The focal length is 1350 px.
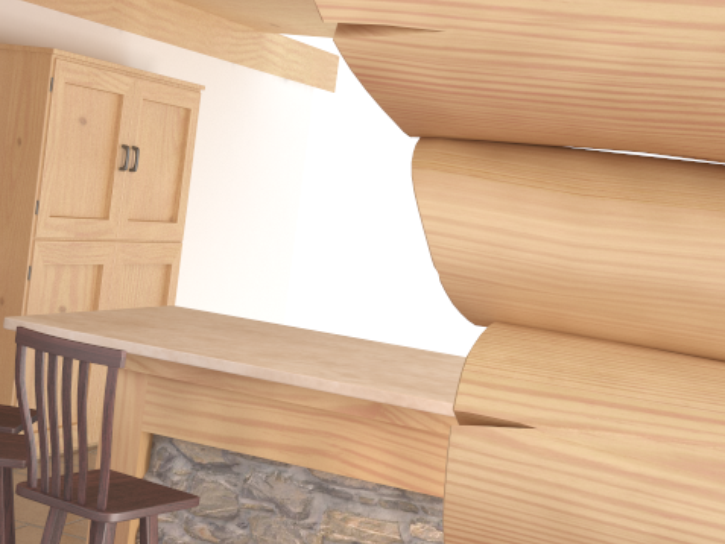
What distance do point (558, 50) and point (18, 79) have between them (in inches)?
231

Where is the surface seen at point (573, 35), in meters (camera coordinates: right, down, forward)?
(0.34, -0.38, 2.21)

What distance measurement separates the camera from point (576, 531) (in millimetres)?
2233

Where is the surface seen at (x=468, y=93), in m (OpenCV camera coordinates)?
(0.18, -0.31, 2.32)

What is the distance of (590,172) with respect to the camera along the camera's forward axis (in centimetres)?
239

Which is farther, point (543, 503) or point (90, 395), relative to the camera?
point (90, 395)

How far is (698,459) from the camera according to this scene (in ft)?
7.12

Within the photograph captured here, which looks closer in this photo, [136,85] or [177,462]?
[177,462]

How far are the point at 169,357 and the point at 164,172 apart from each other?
482cm

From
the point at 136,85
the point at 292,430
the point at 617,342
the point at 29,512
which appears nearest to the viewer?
the point at 617,342

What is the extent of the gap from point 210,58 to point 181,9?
2.08 feet

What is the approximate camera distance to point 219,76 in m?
10.7

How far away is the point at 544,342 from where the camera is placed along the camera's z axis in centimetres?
238

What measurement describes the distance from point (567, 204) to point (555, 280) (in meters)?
0.13

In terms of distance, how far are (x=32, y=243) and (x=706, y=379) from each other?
5.87 m

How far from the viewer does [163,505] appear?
12.8ft

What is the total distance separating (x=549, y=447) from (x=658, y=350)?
29 centimetres

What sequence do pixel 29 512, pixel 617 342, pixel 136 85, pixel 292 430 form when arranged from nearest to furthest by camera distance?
pixel 617 342 → pixel 292 430 → pixel 29 512 → pixel 136 85

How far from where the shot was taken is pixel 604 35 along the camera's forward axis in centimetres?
219

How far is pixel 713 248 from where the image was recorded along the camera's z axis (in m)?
2.26

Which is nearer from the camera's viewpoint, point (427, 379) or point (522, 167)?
point (522, 167)

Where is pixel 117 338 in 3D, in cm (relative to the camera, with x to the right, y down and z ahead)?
(-80, 22, 435)

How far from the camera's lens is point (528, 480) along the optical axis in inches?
88.5
